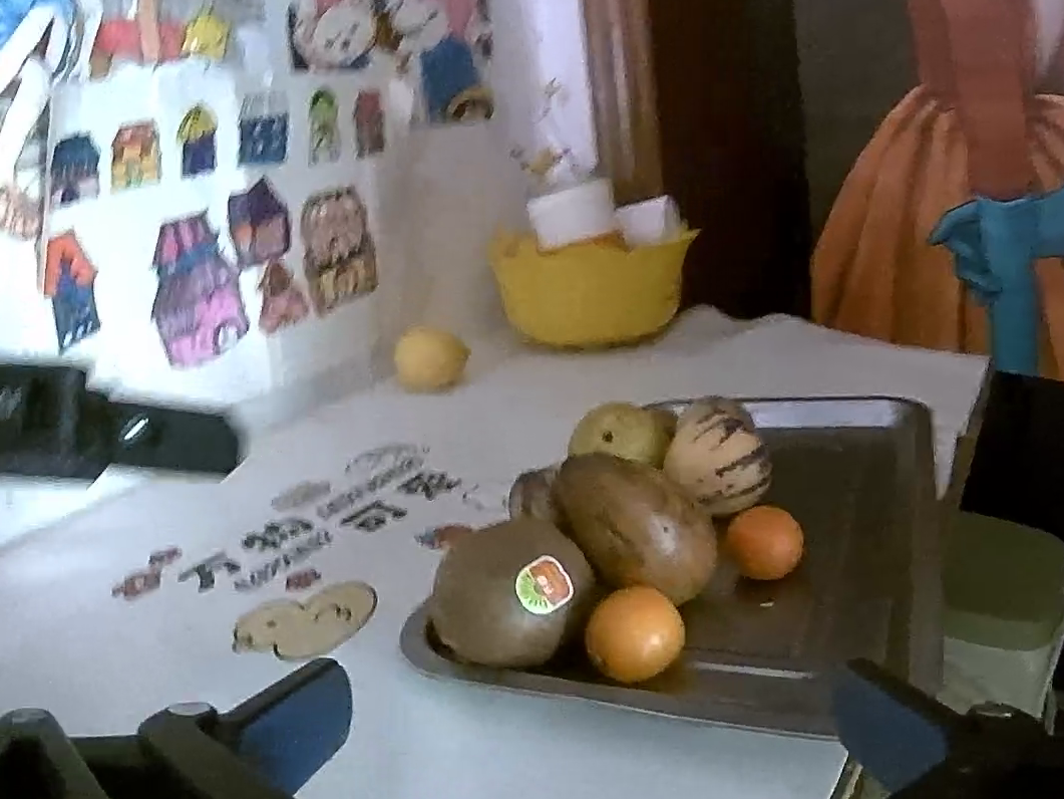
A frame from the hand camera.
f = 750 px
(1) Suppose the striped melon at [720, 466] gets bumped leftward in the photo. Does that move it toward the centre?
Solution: yes
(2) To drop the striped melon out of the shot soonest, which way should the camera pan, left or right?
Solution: left
